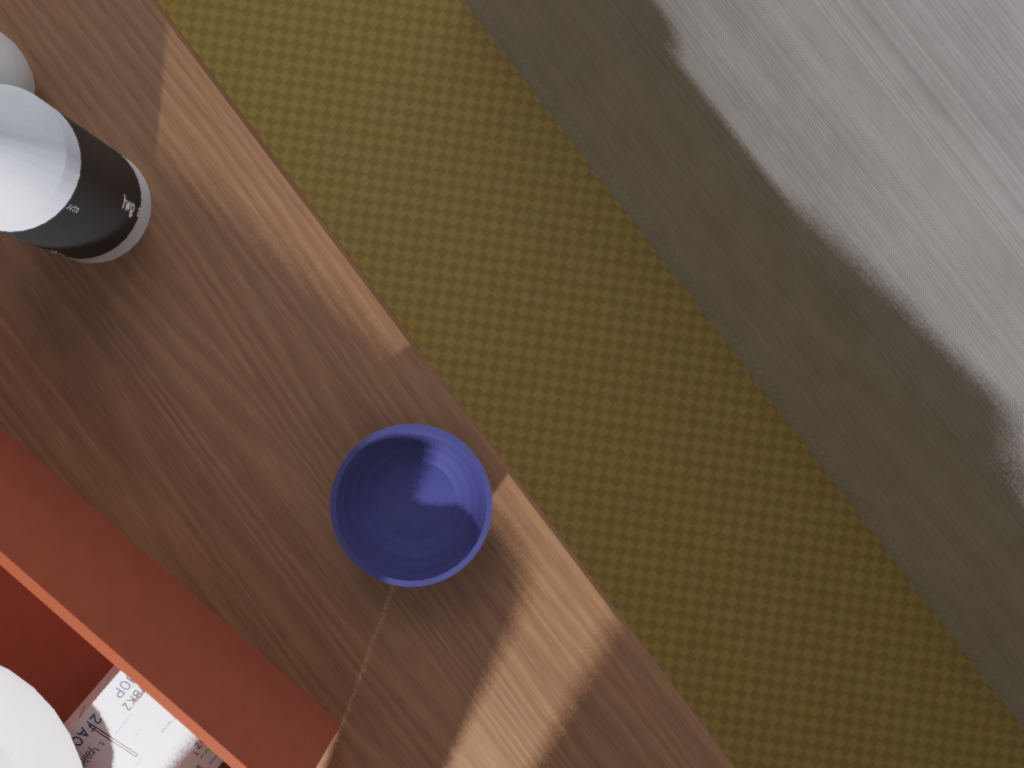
the bowl at (411, 505) depth estimate ... 54.4 centimeters
sensor-to-spot at (78, 120) distance ... 55.8 centimeters
deeper object, the spot at (643, 297) vs the spot at (80, 526) ... the spot at (643, 297)
the bowl at (411, 505) to the spot at (71, 760) dist ... 20.3 centimeters
farther from camera (the spot at (326, 61) vs the spot at (71, 760)) ... the spot at (326, 61)
the spot at (80, 526) → the spot at (890, 747) length ... 107.0 centimeters
